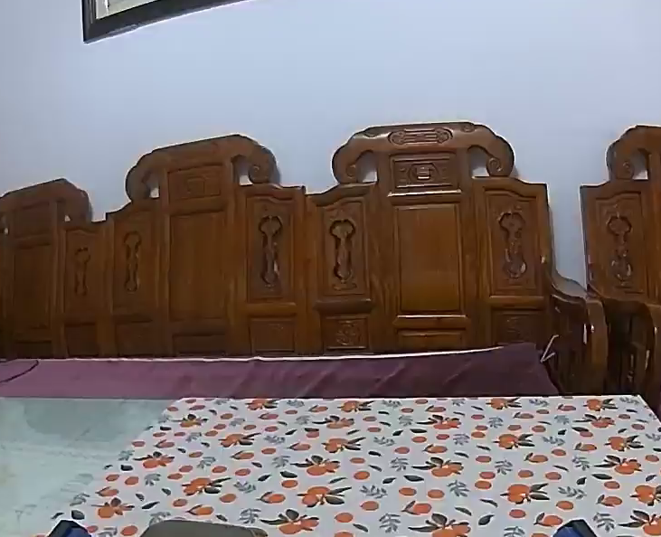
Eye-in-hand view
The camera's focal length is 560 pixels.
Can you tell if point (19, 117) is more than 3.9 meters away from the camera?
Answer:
no
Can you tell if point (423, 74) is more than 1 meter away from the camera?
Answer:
yes
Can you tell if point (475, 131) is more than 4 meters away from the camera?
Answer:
no
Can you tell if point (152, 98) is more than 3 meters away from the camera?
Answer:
no
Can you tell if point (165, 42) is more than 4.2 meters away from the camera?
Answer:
no
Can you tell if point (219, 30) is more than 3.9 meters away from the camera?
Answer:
no
